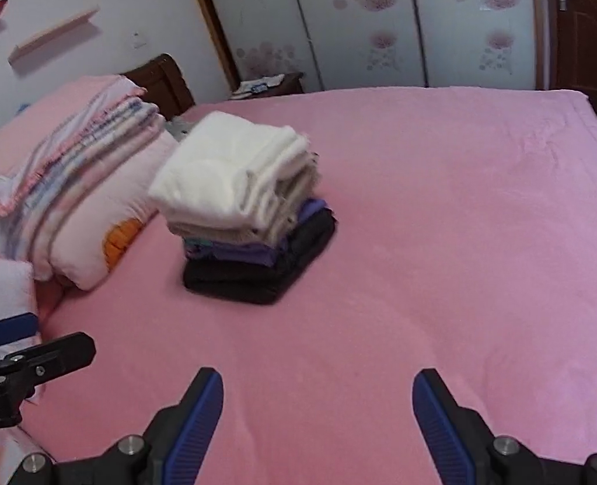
What is the depth value of point (346,377) in millimetres? Number only.
556

nearer the camera? point (265,230) or point (349,123)
point (265,230)

Compare the depth of point (430,222) and point (122,161). Which is farther?
point (122,161)

Of the two, point (42,194) and point (171,63), which one is farther back?
point (171,63)

